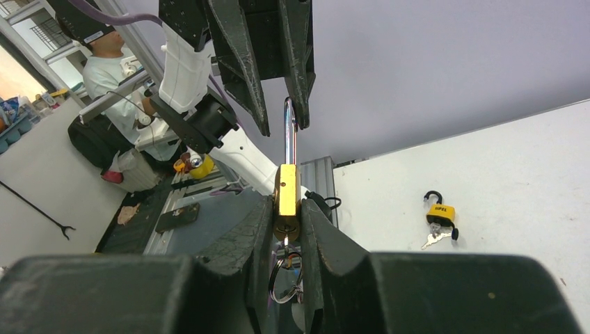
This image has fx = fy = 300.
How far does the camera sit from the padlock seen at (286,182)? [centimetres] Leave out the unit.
13.6
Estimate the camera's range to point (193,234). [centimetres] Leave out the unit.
86.7
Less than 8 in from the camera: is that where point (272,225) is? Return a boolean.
true
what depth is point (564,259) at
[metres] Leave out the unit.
0.484
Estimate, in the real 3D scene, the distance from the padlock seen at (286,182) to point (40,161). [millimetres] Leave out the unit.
2649
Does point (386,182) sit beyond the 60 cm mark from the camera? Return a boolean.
true
